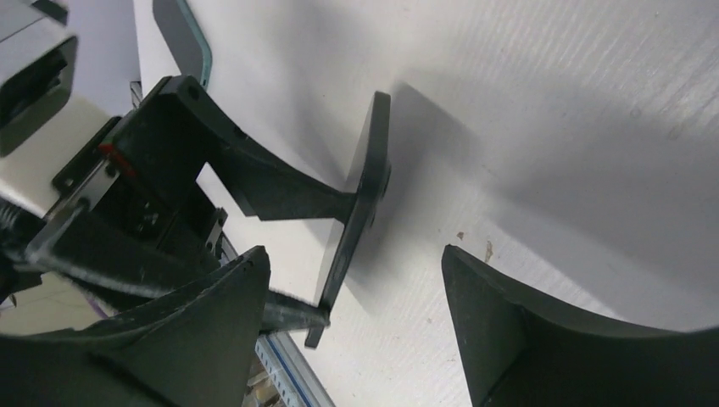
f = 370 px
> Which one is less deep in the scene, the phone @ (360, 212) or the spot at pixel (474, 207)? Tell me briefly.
I'd say the phone @ (360, 212).
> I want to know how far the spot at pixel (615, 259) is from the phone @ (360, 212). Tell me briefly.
Somewhere around 9.4cm.
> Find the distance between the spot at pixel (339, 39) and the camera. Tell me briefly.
21.3cm.
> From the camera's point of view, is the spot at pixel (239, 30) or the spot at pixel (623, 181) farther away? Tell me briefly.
I'd go with the spot at pixel (239, 30).
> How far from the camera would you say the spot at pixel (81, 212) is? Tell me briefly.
Maybe 13.9cm.
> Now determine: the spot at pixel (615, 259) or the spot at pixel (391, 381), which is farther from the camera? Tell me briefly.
The spot at pixel (391, 381) sits farther back.
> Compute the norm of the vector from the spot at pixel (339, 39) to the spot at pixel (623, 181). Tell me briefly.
I get 16.3cm.
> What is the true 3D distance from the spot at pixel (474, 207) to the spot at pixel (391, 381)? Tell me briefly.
Roughly 15.1cm in a straight line.
